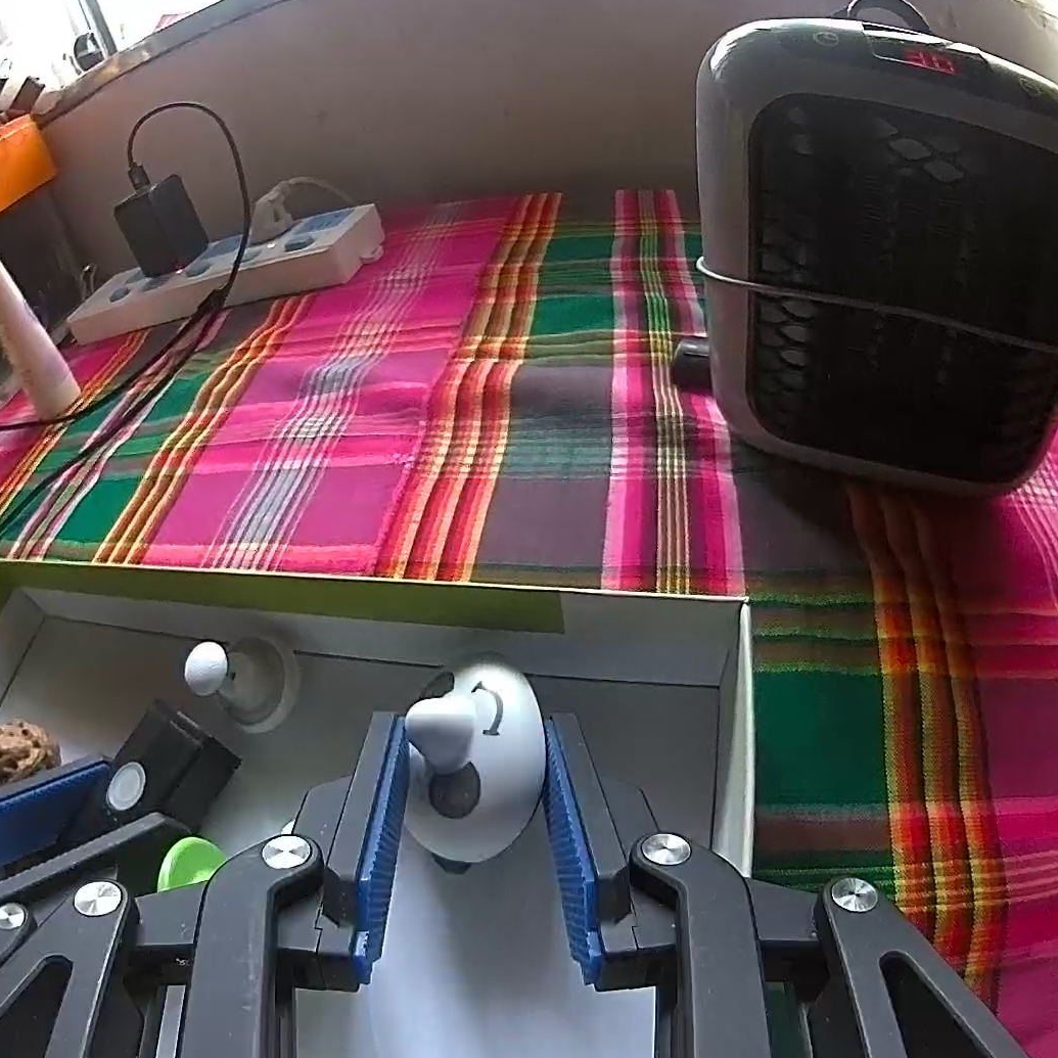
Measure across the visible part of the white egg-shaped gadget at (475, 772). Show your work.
Real size ≈ 4.0 cm
Edges: (475, 663), (475, 864)
Size in the image = 864 - 663 = 201 px
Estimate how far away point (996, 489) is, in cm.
13.8
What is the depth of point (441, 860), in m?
0.126
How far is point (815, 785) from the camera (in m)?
0.120
